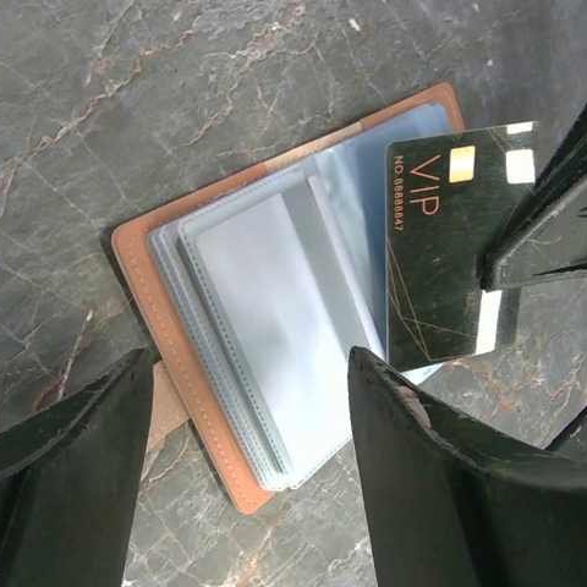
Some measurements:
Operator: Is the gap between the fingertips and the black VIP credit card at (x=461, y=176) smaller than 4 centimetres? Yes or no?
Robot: No.
